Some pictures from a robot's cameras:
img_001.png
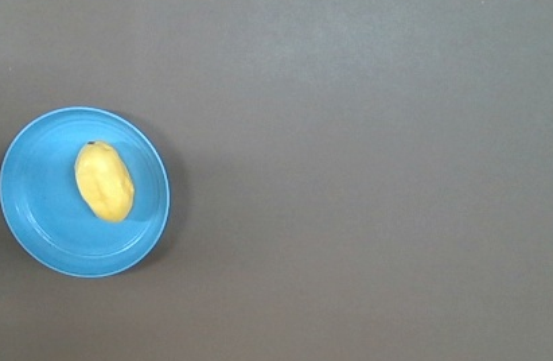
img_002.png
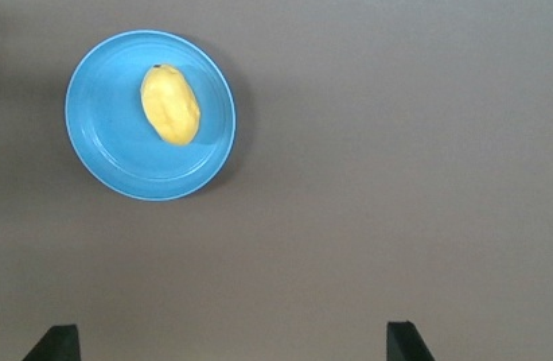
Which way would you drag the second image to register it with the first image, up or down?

down

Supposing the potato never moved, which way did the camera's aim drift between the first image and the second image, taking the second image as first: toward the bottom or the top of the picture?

the top

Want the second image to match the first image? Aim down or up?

up

